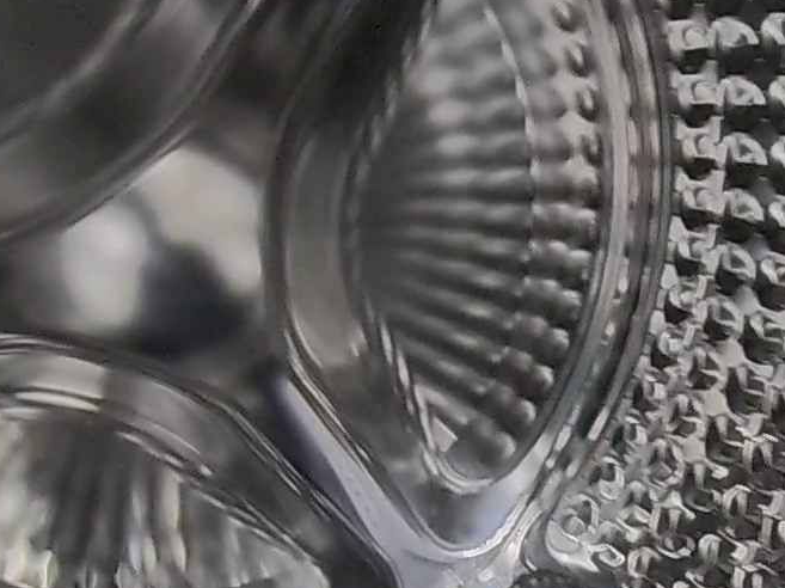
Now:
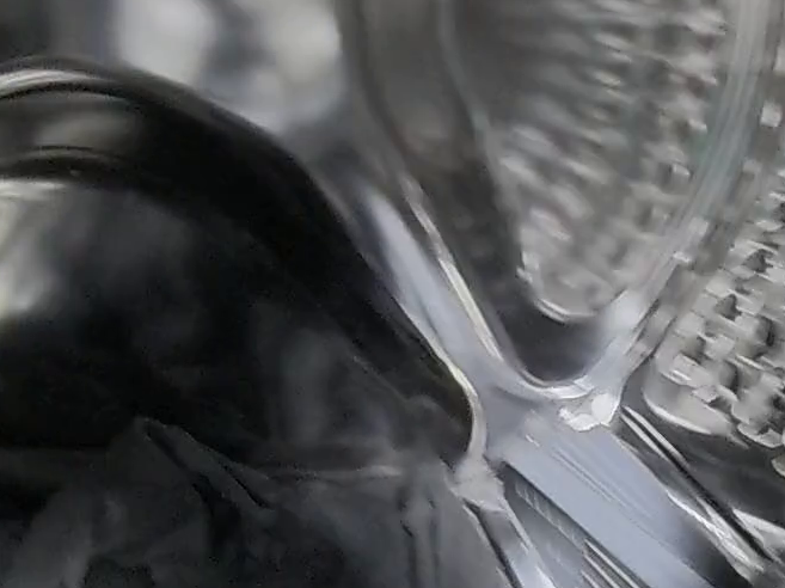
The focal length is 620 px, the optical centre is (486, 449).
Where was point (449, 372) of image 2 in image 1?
[366, 544]
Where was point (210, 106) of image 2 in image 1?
[154, 345]
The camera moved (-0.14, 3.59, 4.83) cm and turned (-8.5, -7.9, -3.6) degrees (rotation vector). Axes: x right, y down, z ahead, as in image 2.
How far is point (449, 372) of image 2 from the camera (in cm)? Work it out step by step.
In image 1: (366, 544)
Lens distortion: small
Corrected for the turn = (366, 544) rotated by (8.5, 7.9, 3.6) degrees = (451, 446)
Disparity in y = 446 − 372 = 74 px
Pixels from centre = 446 − 449 = -3 px
Depth = (focal length × move down − pixels from centre × move ahead) ÷ disparity = (620 × 3.59 − (-3) × 4.83) ÷ 74 = (2225.8 − (-14.49)) ÷ 74 = 2240.29 ÷ 74 = 30.3 cm
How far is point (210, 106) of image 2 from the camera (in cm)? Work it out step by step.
In image 1: (154, 345)
Lens distortion: too large to triangulate
Estimated depth ≈ 19.0 cm
